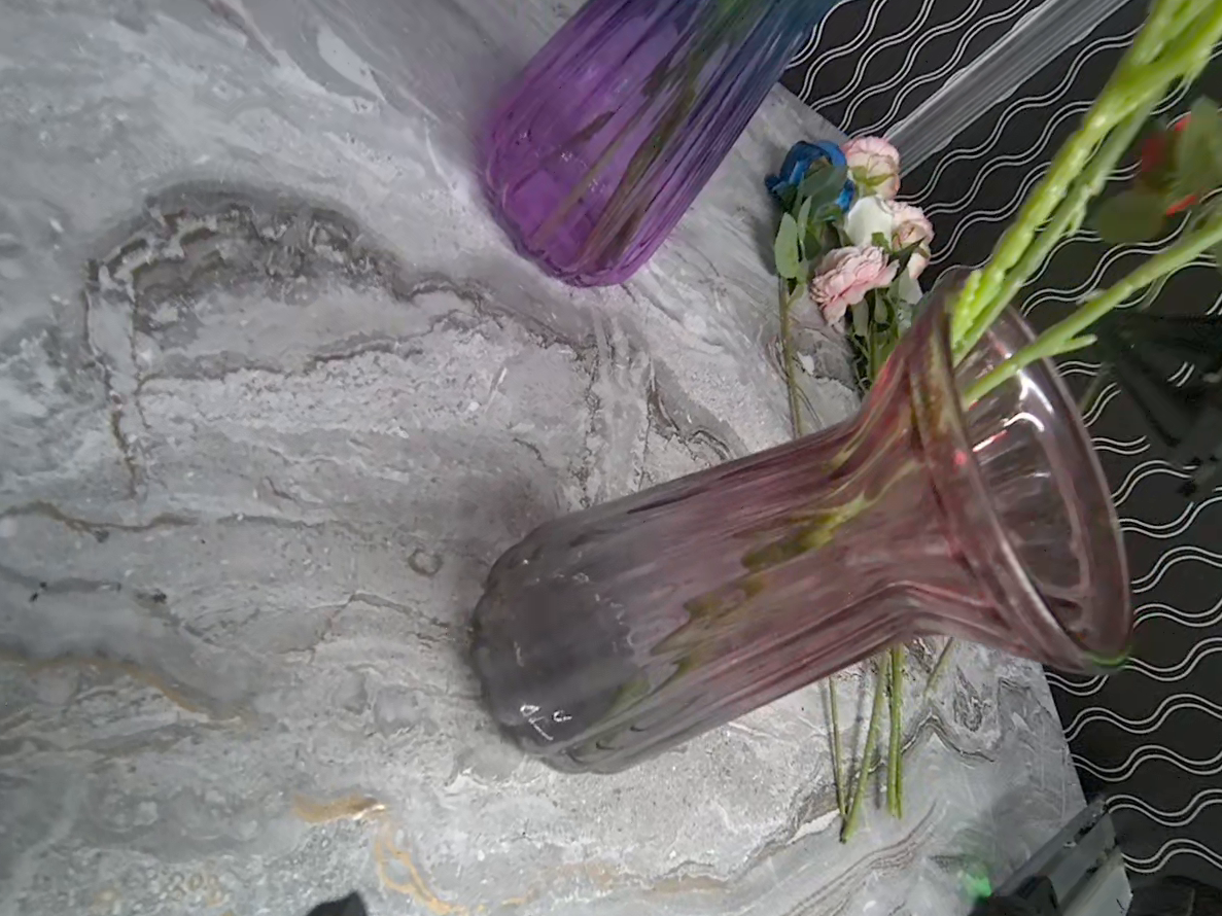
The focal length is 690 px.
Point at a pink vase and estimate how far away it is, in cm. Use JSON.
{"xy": [692, 598], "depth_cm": 21.1}
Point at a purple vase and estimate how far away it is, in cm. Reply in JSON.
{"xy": [630, 105], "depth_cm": 32.0}
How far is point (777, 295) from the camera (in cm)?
55.4
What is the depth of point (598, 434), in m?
0.371
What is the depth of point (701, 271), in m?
0.489
